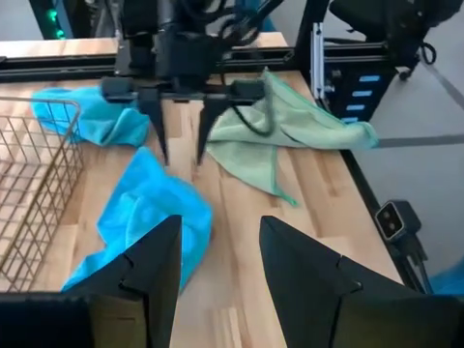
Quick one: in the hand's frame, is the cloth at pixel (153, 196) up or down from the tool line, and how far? 13.5 centimeters down.
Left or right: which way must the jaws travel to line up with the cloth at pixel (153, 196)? Left.
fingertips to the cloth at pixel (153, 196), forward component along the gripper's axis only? 33.9 centimeters.
